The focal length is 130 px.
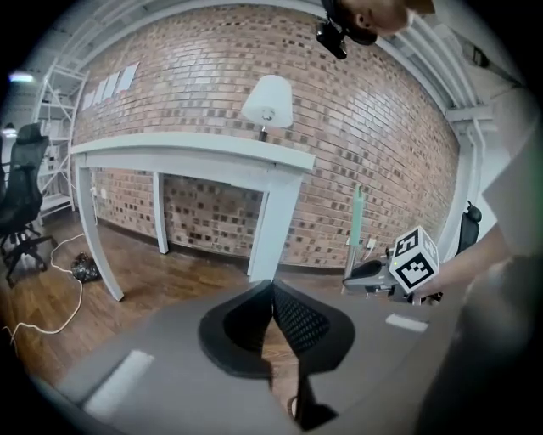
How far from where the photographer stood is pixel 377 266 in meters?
0.222

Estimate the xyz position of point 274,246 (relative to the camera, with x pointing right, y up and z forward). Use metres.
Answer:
(0.008, -0.060, 0.254)

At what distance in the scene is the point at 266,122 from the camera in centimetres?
47.5

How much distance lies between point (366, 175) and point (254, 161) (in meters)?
0.991

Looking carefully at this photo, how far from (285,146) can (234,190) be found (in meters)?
0.424

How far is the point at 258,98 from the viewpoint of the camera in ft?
1.201

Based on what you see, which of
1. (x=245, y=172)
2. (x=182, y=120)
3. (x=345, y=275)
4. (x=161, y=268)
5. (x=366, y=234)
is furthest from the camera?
(x=366, y=234)

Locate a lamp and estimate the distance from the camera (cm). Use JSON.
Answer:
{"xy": [267, 98], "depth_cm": 36.3}

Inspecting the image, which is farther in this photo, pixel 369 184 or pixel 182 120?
pixel 369 184

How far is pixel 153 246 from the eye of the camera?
2.848ft

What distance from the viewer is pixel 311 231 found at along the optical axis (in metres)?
0.922

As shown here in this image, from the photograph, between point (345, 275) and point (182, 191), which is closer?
point (345, 275)

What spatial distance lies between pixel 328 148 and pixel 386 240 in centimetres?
109.3

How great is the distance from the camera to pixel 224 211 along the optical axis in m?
0.834

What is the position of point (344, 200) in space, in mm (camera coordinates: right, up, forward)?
(547, 128, 863)

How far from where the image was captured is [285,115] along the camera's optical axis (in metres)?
0.410

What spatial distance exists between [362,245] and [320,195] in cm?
66.2

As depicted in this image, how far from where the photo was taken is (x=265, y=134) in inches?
19.00

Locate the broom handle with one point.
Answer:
(358,217)
